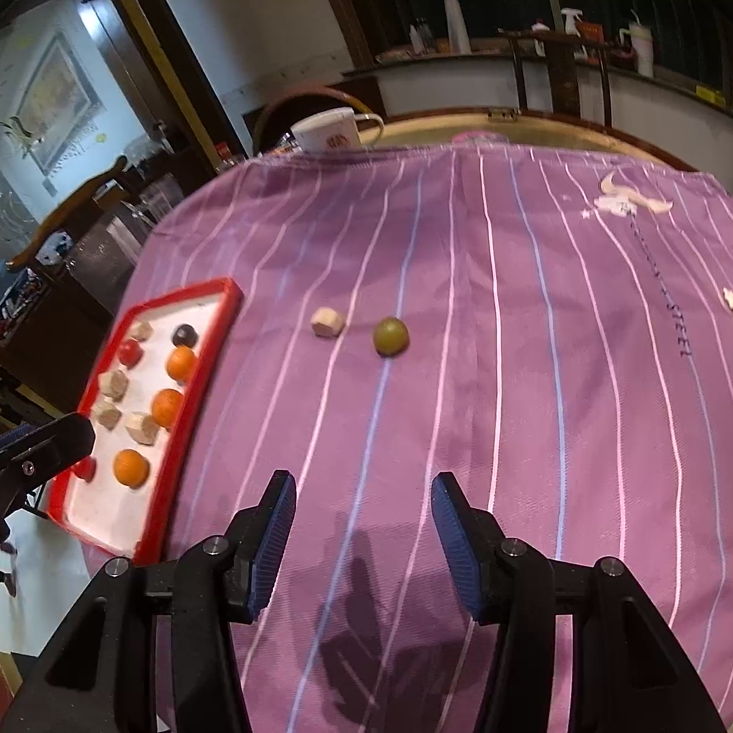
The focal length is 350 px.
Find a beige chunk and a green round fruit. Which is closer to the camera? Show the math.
Beige chunk: at (328, 321), depth ≈ 27.4 cm
Green round fruit: at (390, 335), depth ≈ 24.9 cm
Compare the depths: 24.9 < 27.4
Answer: green round fruit
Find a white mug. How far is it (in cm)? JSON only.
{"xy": [329, 130], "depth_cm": 40.0}
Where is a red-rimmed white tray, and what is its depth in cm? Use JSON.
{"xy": [172, 451], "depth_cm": 24.3}
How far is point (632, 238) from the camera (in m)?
0.242
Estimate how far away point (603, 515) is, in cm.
15.6
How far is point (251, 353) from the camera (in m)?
0.303
